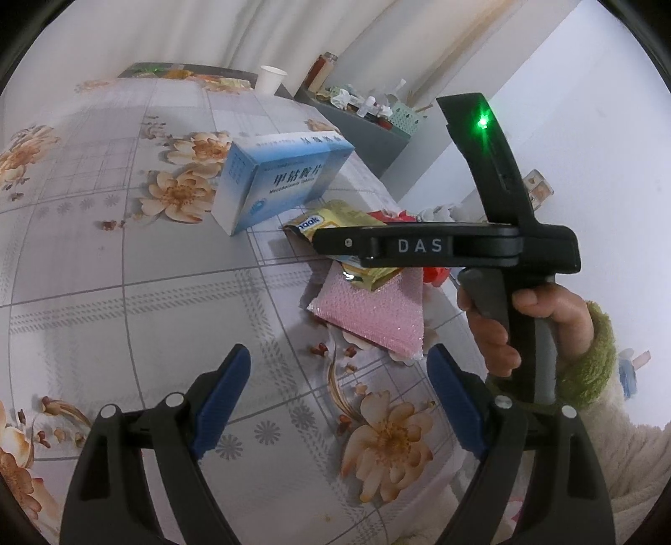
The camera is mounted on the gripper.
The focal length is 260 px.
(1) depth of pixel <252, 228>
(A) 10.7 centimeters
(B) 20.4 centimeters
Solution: (B)
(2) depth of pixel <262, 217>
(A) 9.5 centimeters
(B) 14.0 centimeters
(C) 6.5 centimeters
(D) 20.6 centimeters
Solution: (D)
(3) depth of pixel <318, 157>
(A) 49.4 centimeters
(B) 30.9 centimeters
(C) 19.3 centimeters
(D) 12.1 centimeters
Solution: (C)
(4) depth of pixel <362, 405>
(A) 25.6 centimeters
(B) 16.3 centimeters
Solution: (B)
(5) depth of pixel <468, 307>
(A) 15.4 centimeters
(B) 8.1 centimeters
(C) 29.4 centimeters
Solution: (A)
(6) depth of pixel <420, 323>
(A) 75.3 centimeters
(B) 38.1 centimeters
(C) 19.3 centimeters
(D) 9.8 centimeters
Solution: (C)
